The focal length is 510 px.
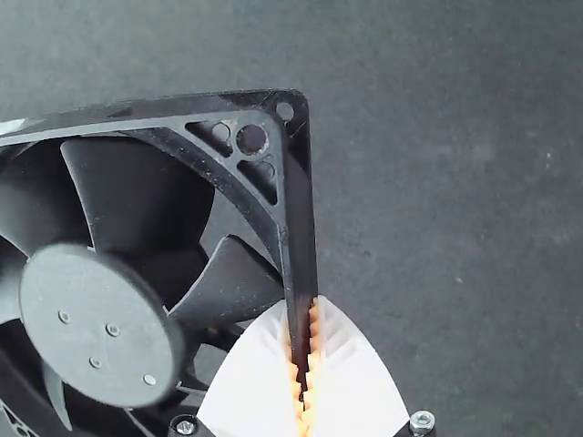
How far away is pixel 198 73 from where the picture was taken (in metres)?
0.29

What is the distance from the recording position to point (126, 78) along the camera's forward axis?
0.31 meters

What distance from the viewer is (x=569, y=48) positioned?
22.8cm

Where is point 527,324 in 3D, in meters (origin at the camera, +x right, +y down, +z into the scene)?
(0.129, 0.053, 0.250)

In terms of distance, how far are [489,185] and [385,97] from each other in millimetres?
74

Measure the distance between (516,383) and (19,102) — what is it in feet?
1.39

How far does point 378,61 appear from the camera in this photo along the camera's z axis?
0.26 metres

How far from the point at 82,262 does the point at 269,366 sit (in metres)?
0.06

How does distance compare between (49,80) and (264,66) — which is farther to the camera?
(49,80)

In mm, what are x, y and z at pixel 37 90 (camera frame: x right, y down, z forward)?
(-211, -113, 340)

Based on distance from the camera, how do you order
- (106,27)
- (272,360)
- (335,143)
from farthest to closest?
(106,27) → (335,143) → (272,360)

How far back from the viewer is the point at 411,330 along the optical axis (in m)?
0.27

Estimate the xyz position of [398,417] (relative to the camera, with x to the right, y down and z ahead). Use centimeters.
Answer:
(2.3, 4.3, 10.5)

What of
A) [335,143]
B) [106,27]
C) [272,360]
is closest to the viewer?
[272,360]

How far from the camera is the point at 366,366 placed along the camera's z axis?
123mm

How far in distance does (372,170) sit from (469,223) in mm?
61

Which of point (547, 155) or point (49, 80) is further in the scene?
point (49, 80)

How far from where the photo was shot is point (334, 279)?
0.28m

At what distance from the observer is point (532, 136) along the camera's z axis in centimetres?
24.2

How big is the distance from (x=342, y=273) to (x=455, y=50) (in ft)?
0.47

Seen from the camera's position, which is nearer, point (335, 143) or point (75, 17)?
point (335, 143)

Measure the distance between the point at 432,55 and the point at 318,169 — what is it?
0.09 meters

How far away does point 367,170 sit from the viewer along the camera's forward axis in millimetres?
271
